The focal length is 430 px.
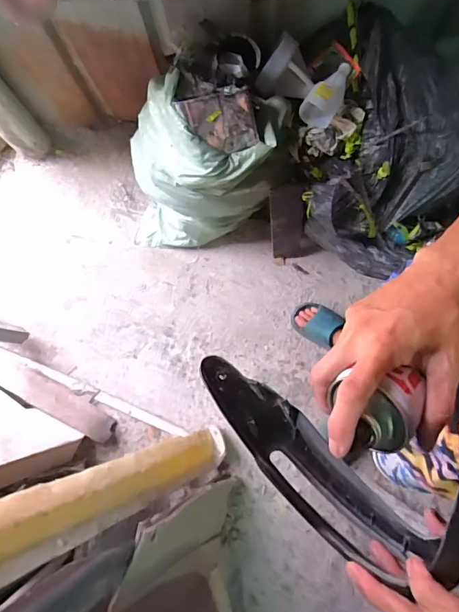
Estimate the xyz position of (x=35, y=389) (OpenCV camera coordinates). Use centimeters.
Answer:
(-58.6, 23.0, 141.7)

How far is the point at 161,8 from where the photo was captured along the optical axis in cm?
89.2

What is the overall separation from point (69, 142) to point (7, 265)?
1.582 ft

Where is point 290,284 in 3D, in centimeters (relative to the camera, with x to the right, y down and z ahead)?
(21.9, -9.4, 147.5)

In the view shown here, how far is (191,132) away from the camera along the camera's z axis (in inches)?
36.06

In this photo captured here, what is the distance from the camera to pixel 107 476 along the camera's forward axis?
100.6 cm

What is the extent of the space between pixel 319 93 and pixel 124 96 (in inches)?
27.37

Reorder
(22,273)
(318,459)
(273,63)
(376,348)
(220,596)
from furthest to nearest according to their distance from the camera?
1. (22,273)
2. (220,596)
3. (273,63)
4. (318,459)
5. (376,348)

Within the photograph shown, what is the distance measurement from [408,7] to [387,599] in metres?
1.100

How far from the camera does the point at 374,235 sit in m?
1.144

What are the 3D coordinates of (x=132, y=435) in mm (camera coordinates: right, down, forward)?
(-294, 378, 1445)

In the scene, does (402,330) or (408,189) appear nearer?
(402,330)

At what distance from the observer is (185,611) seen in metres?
1.258

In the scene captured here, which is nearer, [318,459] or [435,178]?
[318,459]

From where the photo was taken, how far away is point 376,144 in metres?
1.023

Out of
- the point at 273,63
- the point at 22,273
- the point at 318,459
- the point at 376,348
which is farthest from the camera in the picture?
the point at 22,273

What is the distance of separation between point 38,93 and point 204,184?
75.0 cm

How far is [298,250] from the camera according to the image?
1467 mm

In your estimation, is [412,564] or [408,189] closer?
[412,564]

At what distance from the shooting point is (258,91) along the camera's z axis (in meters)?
1.047

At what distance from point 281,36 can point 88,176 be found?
2.838ft

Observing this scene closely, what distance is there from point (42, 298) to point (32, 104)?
2.116 feet

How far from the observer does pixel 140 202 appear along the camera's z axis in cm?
151.8
